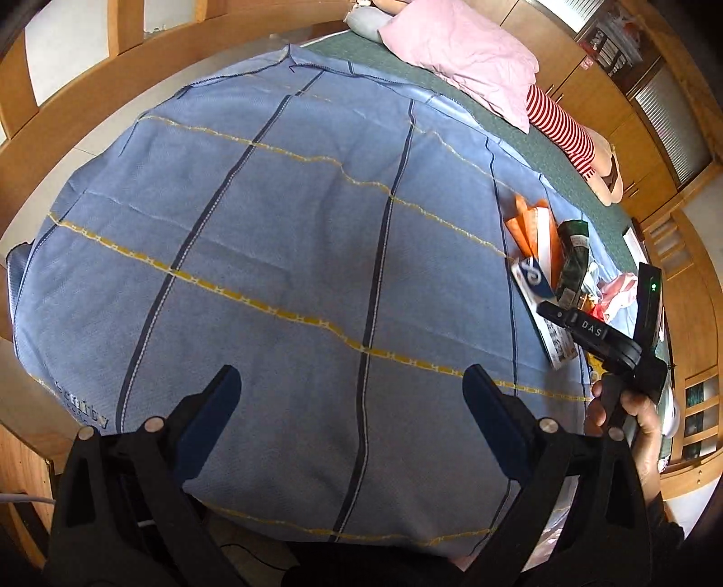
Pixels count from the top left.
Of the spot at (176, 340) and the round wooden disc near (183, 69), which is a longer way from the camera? Not found.
Give me the range from the camera to the spot at (415, 247). 25.3 cm.
What depth would a depth sensor at the camera report for the spot at (374, 456)? 16.8 cm.
